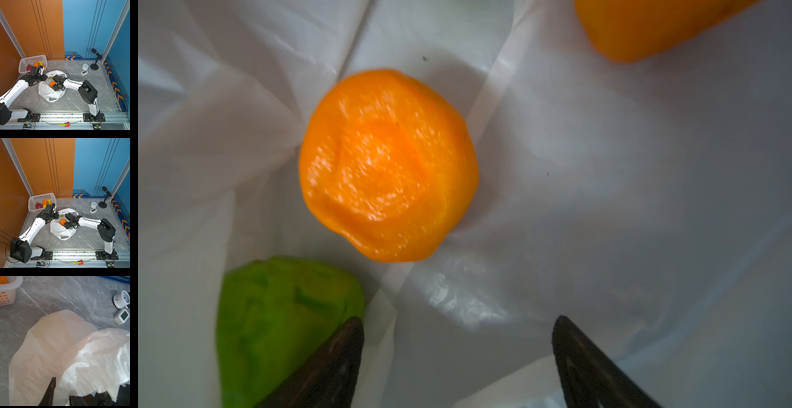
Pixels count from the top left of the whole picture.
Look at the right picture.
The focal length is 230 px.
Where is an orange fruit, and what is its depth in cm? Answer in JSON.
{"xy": [388, 166], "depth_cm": 9.0}
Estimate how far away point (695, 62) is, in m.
0.111
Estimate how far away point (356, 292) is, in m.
0.122
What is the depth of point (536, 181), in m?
0.122
